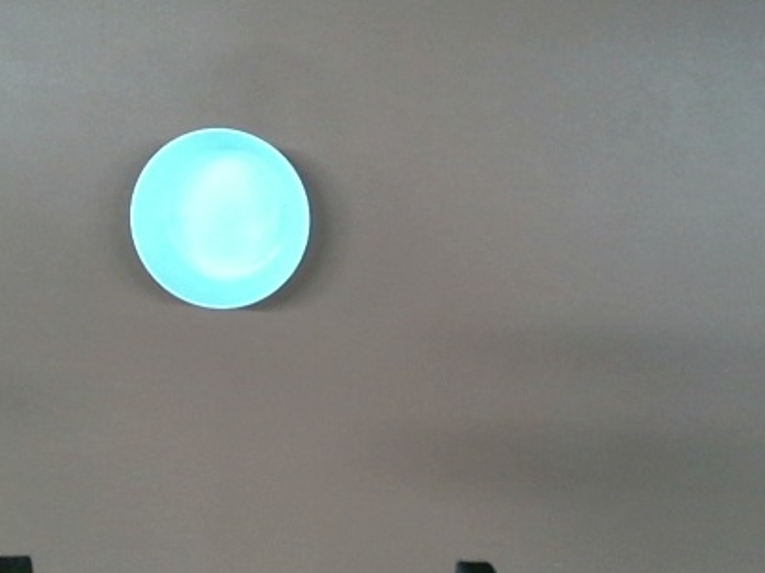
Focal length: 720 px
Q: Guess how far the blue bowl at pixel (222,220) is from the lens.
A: 51.8 cm
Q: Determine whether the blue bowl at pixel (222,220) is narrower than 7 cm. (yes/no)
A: no
